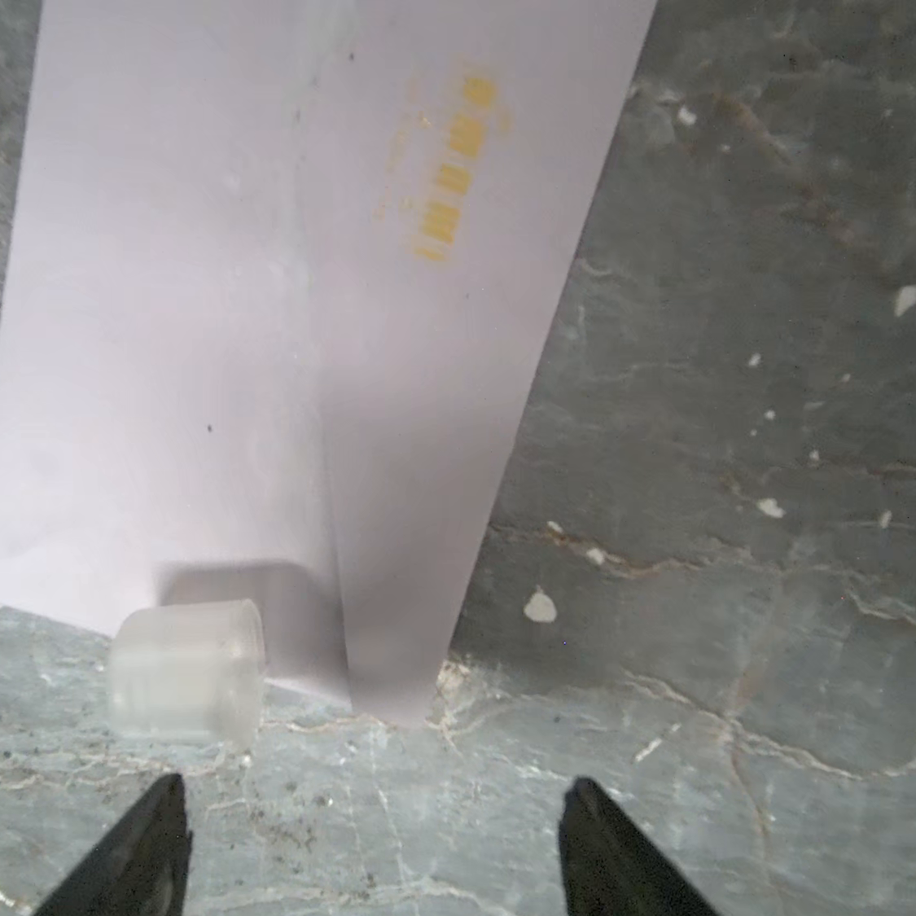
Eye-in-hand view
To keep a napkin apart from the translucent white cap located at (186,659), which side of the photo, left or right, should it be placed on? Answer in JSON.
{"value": "right"}
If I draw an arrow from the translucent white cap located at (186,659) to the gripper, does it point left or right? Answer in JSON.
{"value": "right"}
